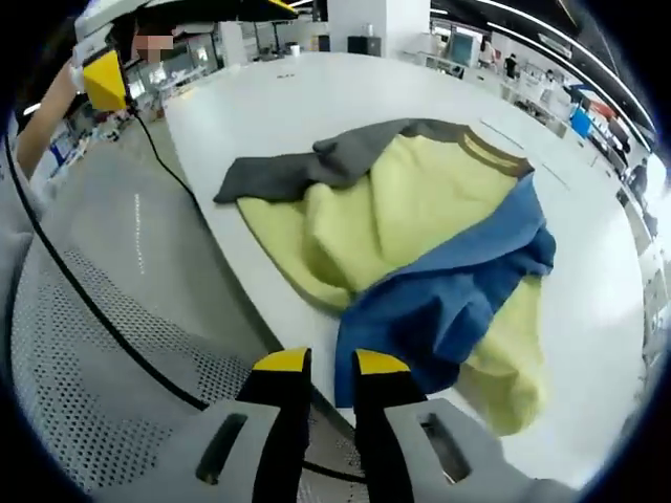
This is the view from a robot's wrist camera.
### Estimate the distance from the camera to the point at (484, 330). Measure in cm.
Roughly 11.1 centimeters.

### So how far away from us is the grey sleeve near (303, 168) in this picture? Measure in cm.
Roughly 20.4 centimeters.

### From where this photo was taken, how far away is the blue sleeve near (451, 294)? Measure in cm.
Roughly 12.0 centimeters.

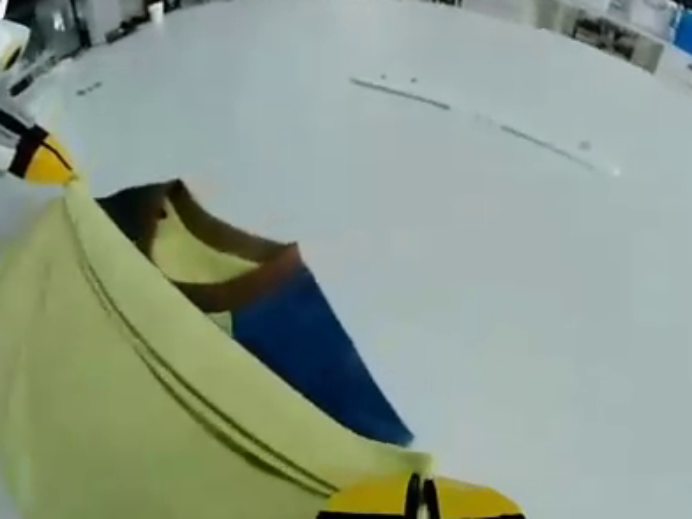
### Estimate the distance from the camera to the point at (473, 383). Measure in cm.
Roughly 15.6 centimeters.

### So how far away from us is the yellow cloth near (112, 417) in this picture? Measure in cm.
Roughly 15.5 centimeters.

### From where this photo was taken, how far away is the point at (606, 23)? Measure in cm.
Roughly 285.2 centimeters.

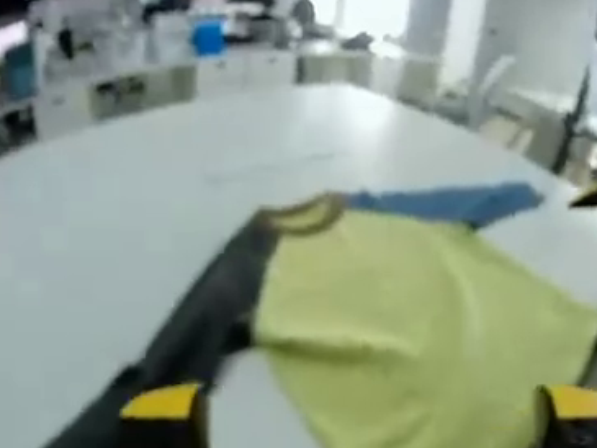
### Estimate the distance from the camera to the garment near (412, 352). Measure in cm.
Roughly 29.9 centimeters.

### So how far away from us is the white worktop near (77, 237) in this picture? Measure in cm.
Roughly 46.0 centimeters.

### From where this photo was taken, how far away is the blue sleeve near (462, 203)? Measure in cm.
Roughly 54.7 centimeters.

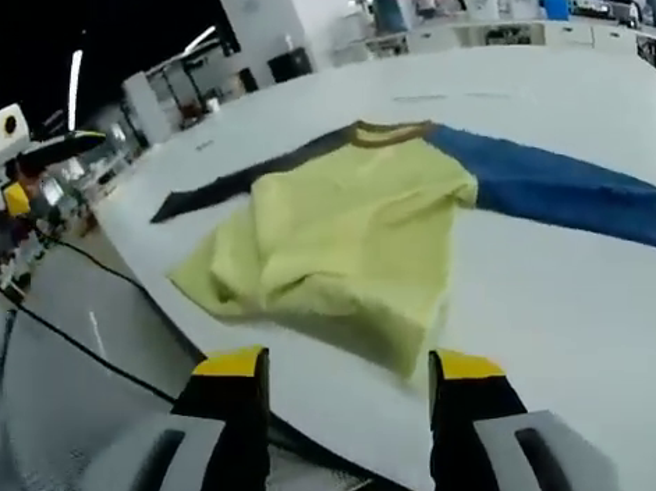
### Estimate the distance from the camera to the white counter near (577, 290). Measure in cm.
Roughly 15.0 centimeters.

### So how far away from us is the point at (341, 59) in this picture? Measure in cm.
Roughly 274.6 centimeters.

### From where this photo was taken, how far away is the point at (100, 214)? Measure in cm.
Roughly 93.1 centimeters.

